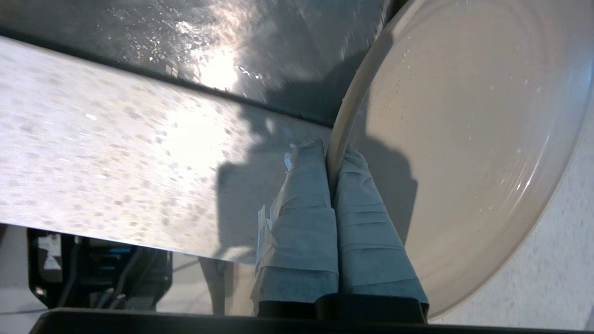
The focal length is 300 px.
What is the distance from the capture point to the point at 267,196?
19.1cm

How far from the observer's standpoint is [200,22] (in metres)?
0.193
